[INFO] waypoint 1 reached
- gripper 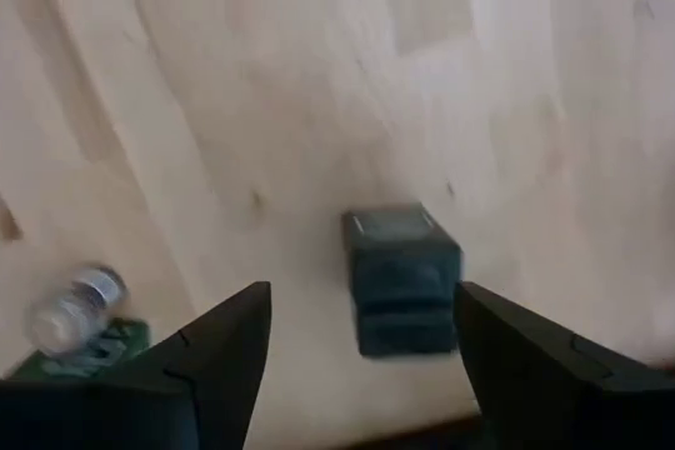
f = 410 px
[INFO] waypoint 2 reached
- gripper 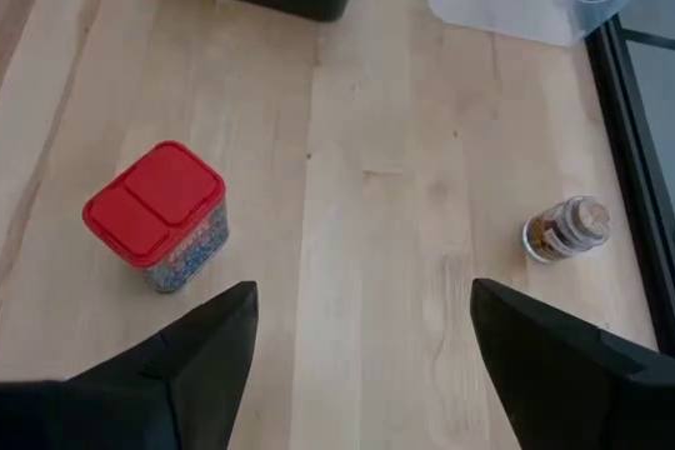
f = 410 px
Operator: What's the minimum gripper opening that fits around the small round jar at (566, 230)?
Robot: I'd estimate 0.040 m.
